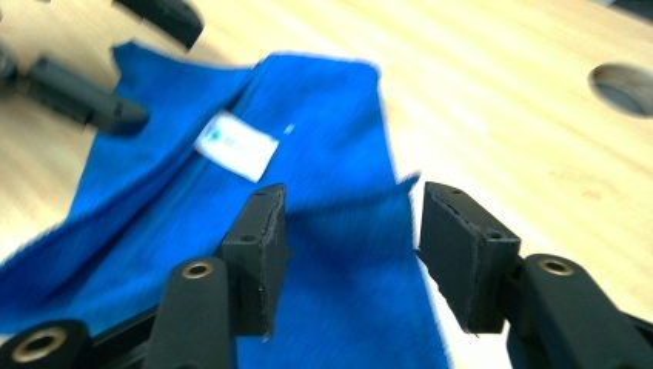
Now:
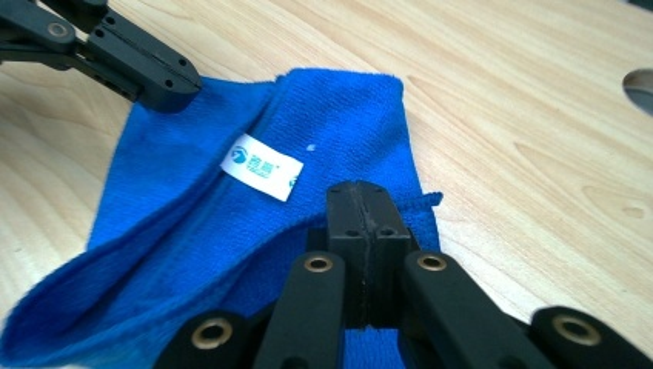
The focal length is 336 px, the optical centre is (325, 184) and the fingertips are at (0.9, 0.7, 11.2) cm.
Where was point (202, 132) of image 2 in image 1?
[184, 114]
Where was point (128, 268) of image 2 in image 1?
[108, 240]
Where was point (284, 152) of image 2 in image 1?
[264, 133]
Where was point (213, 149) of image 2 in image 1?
[185, 130]
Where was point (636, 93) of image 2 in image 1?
[601, 87]
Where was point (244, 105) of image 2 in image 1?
[223, 89]
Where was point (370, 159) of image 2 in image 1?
[345, 141]
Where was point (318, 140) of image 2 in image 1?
[295, 122]
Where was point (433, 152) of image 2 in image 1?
[411, 134]
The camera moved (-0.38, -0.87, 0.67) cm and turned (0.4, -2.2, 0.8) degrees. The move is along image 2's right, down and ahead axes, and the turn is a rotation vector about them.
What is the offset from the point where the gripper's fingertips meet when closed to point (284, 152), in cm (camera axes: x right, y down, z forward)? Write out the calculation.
Match in image 1: (264, 133)
Lens distortion: small
Without the rotation = (264, 133) rotated by (-0.4, 2.2, -0.8) degrees = (277, 136)
Shift in y = 136 − 152 = -16 px
Pixels from centre = 136 − 184 = -48 px
Depth = (focal length × move down − pixels from centre × move ahead) ÷ shift = (336 × (-0.87) − (-48) × 0.67) ÷ (-16) = (-292.32 − (-32.16)) ÷ (-16) = -260.16 ÷ (-16) = 16.3 cm
Right of the camera = (x − centre x) × depth ÷ focal length = (284 − 325) × 16.3 ÷ 336 = -2.0 cm
Down from the camera = (y − centre y) × depth ÷ focal length = (152 − 184) × 16.3 ÷ 336 = -1.6 cm
Offset = (right, down, depth) − fingertips = (-2.0, -1.6, 16.3) − (0.9, 0.7, 11.2) = (-2.9, -2.3, 5.1) cm
Is that point where the fingertips would close? no
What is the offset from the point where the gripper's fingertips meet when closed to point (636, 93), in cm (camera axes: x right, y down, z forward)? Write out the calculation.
Match in image 1: (601, 87)
Lens distortion: small
Without the rotation = (601, 87) rotated by (-0.4, 2.2, -0.8) degrees = (621, 82)
Shift in x = 621 − 636 = -15 px
Pixels from centre = 621 − 325 = 296 px
Depth = (focal length × move right − pixels from centre × move ahead) ÷ shift = (336 × (-0.38) − 296 × 0.67) ÷ (-15) = (-127.68 − 198.32) ÷ (-15) = -326 ÷ (-15) = 21.7 cm
Right of the camera ≈ 20.3 cm
Down from the camera ≈ -6.0 cm
Offset = (right, down, depth) − fingertips = (20.3, -6.0, 21.7) − (0.9, 0.7, 11.2) = (19.4, -6.7, 10.5) cm
Is that point where the fingertips would close? no
